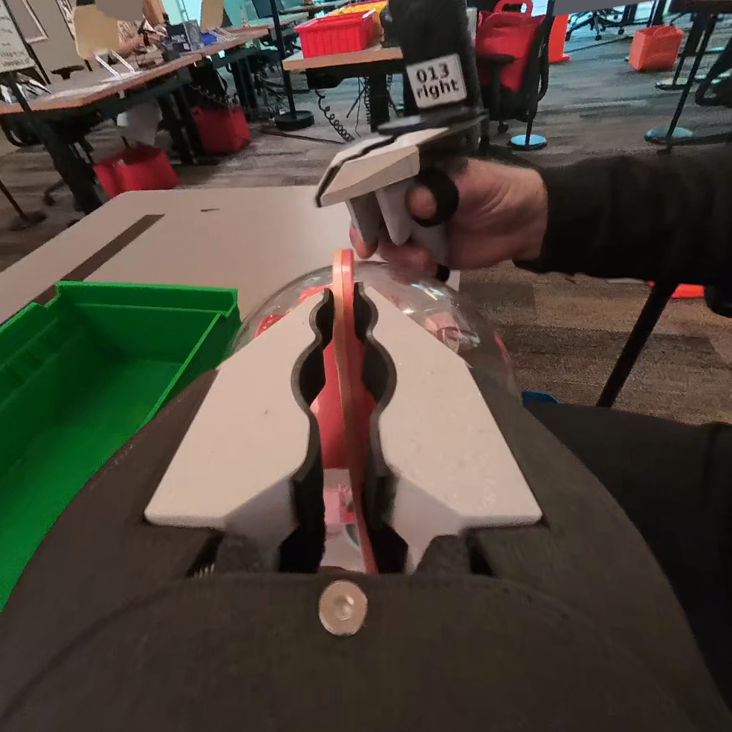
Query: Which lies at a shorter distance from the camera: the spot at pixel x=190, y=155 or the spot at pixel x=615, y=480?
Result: The spot at pixel x=615, y=480 is closer.
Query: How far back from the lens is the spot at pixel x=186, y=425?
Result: That's 3.1 in.
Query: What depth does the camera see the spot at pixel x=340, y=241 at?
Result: That's 23.2 in.
